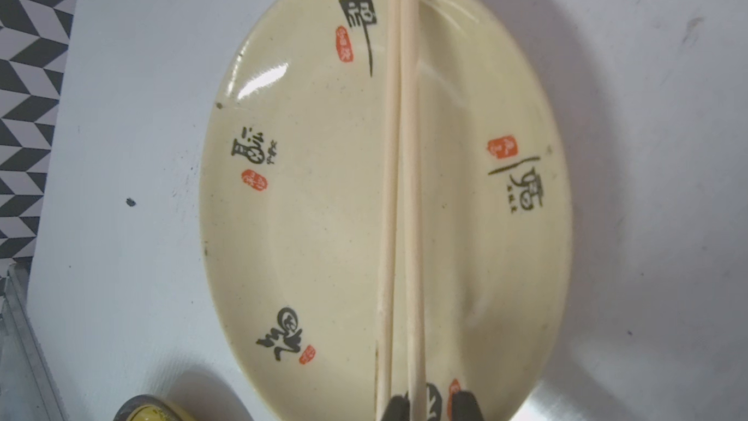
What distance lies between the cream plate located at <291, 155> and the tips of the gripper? approximately 0.098 metres
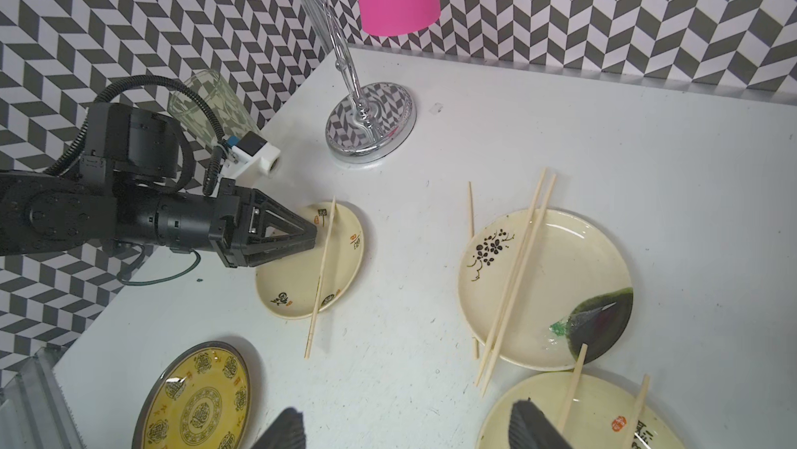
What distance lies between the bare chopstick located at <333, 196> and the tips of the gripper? approximately 0.384 metres
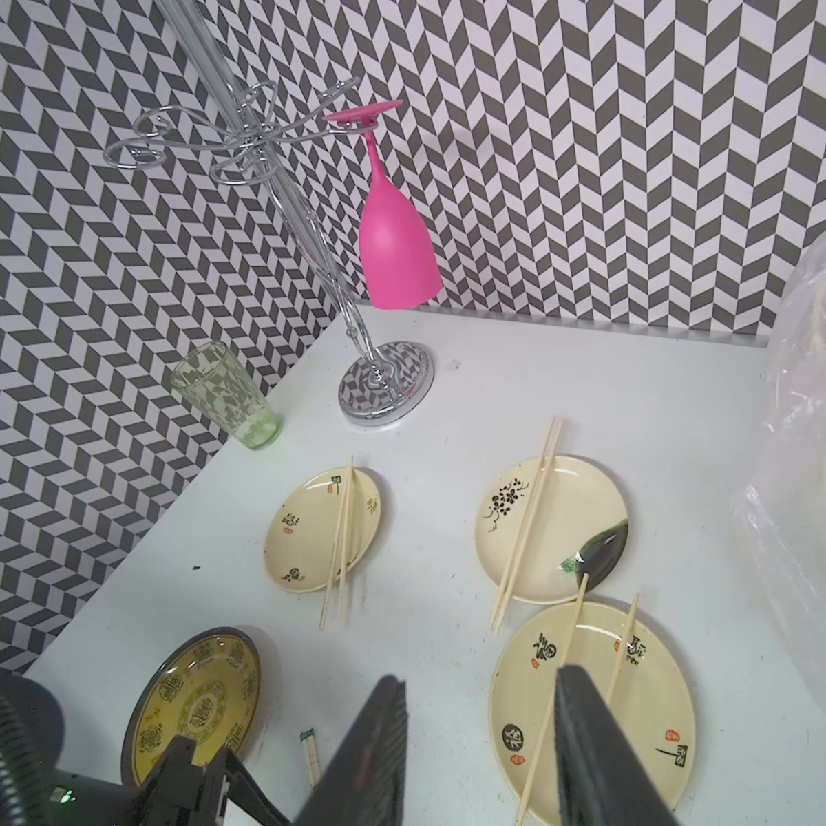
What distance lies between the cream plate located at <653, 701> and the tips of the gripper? approximately 0.329 metres
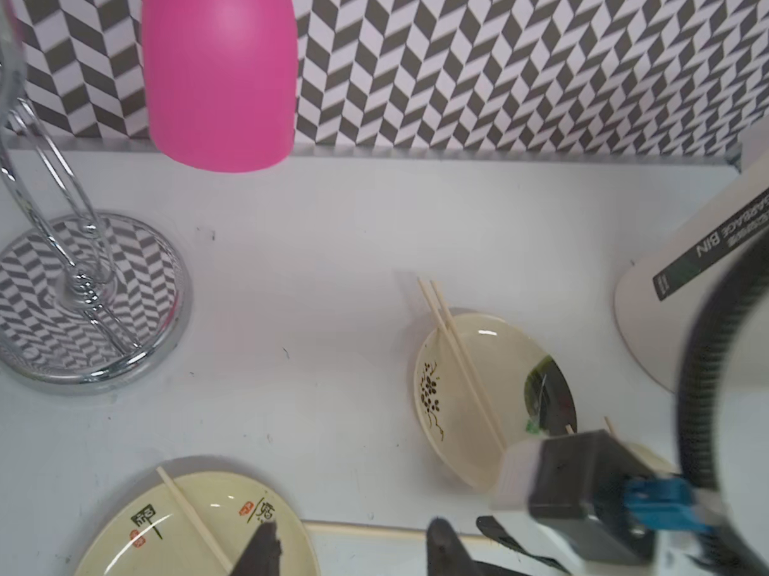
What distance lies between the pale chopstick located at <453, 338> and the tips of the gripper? approximately 0.334 metres
